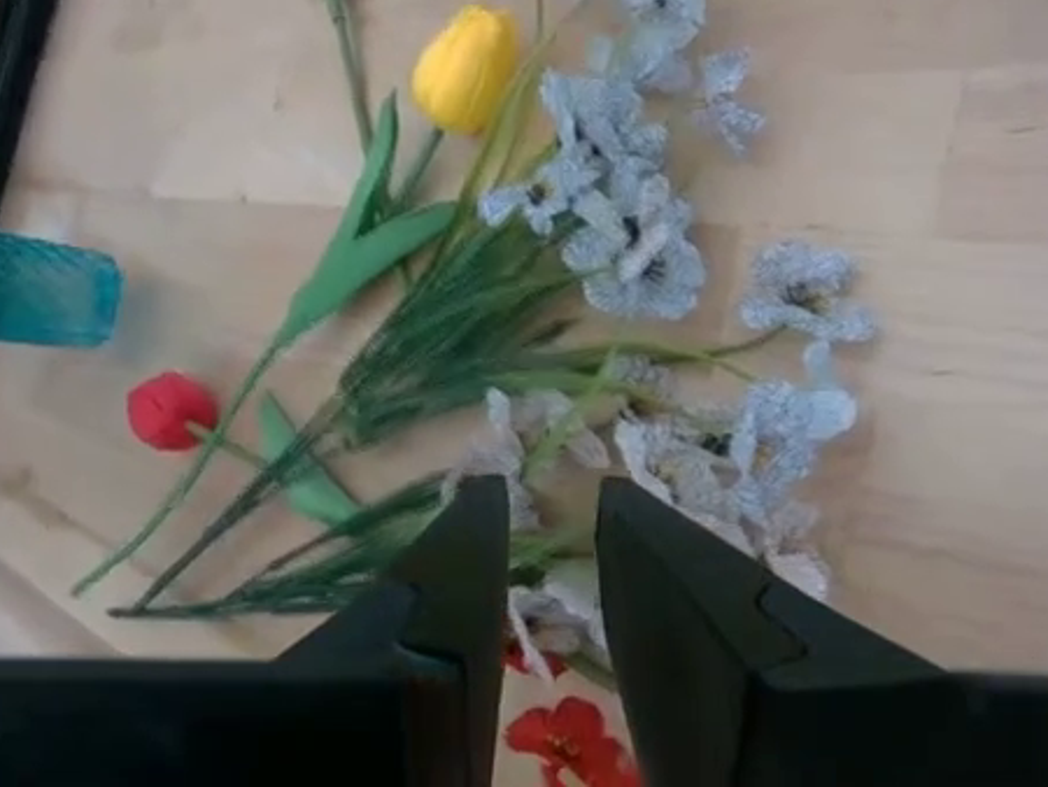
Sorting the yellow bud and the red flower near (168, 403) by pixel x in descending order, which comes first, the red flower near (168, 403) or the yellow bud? the yellow bud
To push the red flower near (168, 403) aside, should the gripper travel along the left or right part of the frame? left
